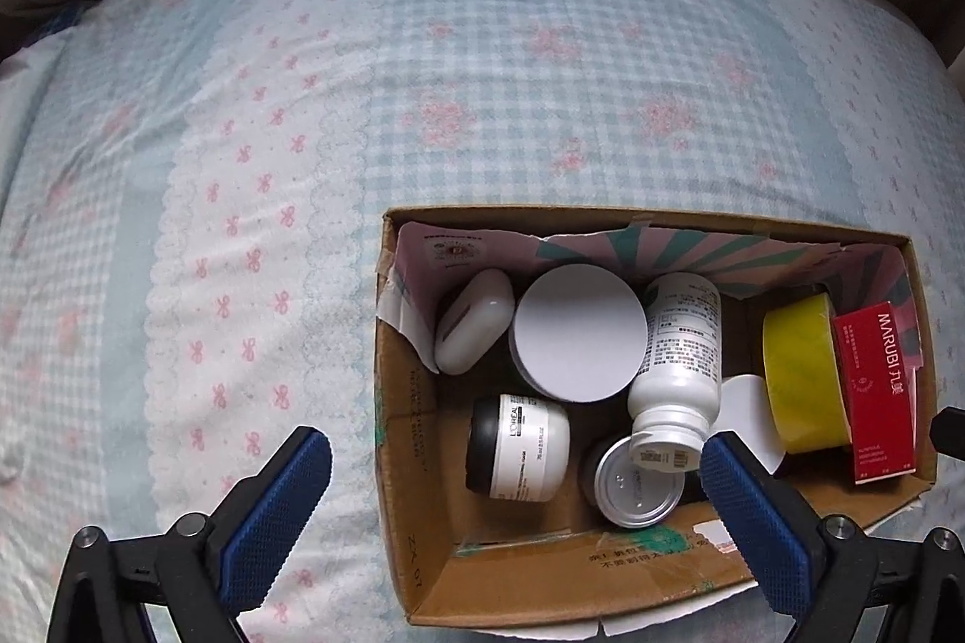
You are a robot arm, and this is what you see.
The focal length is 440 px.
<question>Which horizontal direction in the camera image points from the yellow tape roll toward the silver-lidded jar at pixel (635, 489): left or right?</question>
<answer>Left</answer>
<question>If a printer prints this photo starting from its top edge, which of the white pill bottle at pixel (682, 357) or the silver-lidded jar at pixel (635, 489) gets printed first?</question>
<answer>The white pill bottle</answer>
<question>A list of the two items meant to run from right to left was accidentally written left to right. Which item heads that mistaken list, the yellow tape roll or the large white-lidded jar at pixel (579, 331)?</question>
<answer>The large white-lidded jar</answer>
